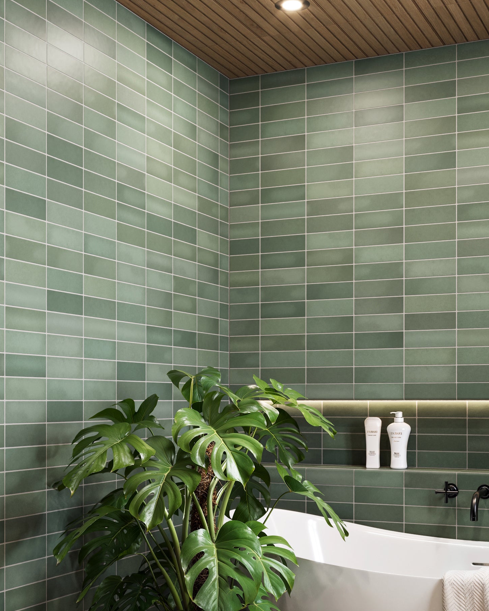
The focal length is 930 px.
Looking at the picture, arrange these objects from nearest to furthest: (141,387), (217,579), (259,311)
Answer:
(217,579)
(141,387)
(259,311)

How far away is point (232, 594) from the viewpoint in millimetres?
2776

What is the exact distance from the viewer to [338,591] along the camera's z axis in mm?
3142

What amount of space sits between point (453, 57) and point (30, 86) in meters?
2.06

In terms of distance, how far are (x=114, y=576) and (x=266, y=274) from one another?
1988 millimetres

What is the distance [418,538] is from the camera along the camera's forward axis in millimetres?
3747

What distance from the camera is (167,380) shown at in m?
3.99

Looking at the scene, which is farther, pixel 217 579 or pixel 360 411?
pixel 360 411

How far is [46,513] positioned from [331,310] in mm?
1873

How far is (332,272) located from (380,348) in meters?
0.43

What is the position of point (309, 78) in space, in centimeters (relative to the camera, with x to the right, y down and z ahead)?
(31, -108, 460)

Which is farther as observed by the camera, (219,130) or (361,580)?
(219,130)

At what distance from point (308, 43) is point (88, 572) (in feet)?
8.32

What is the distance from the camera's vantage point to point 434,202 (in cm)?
431

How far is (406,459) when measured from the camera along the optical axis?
13.8 feet

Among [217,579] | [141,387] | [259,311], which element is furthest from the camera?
[259,311]

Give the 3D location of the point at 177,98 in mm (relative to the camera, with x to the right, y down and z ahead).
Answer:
(-300, -911, 4220)

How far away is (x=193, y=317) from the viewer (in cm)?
427

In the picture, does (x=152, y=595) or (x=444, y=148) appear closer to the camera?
(x=152, y=595)

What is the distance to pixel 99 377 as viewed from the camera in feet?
11.4

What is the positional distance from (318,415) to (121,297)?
0.93 m

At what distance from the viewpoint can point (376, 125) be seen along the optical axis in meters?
4.45

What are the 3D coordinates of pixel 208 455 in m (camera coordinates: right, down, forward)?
(-0.11, 0.47, 2.91)
